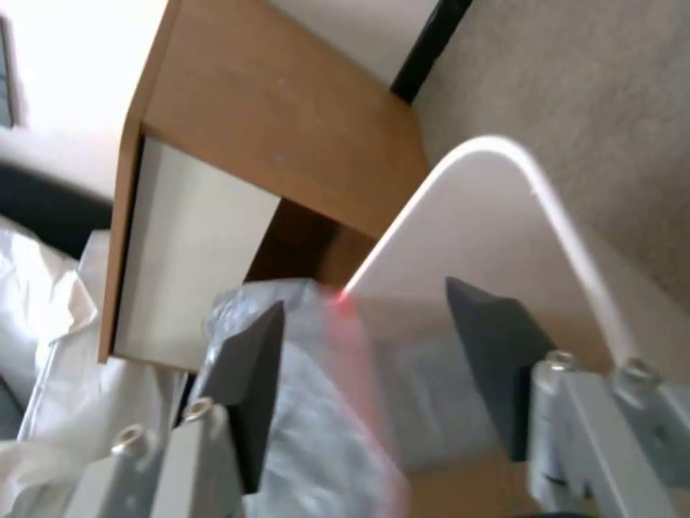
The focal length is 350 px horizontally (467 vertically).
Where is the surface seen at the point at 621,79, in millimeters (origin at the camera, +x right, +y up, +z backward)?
(305, 150, -385)

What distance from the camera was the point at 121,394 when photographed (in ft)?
2.004

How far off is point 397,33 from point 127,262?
51.6 centimetres

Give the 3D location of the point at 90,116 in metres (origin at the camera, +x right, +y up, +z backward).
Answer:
(-0.489, 0.207, -0.665)

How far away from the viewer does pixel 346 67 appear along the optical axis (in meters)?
0.625

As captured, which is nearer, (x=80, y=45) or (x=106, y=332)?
(x=106, y=332)

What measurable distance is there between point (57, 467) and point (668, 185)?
2.517ft

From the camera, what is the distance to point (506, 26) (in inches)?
20.95

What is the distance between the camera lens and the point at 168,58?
0.389 m

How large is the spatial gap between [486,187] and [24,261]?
0.849 meters

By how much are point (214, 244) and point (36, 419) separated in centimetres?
40.7

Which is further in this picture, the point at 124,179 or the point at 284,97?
the point at 284,97

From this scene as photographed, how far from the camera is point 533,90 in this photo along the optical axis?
47.8 centimetres

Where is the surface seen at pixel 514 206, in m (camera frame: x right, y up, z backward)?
(0.081, 0.019, -0.168)

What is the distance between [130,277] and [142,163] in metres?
0.155

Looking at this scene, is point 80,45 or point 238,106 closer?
point 238,106

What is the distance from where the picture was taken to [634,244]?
35.1 centimetres

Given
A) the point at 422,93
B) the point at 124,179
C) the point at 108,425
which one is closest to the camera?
the point at 124,179

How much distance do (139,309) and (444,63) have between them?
0.595 meters

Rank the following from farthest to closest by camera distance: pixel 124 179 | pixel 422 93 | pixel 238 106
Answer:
pixel 422 93 > pixel 238 106 > pixel 124 179

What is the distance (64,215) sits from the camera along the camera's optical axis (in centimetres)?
73.9

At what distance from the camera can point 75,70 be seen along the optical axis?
61.4 centimetres

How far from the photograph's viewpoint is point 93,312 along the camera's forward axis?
2.116ft
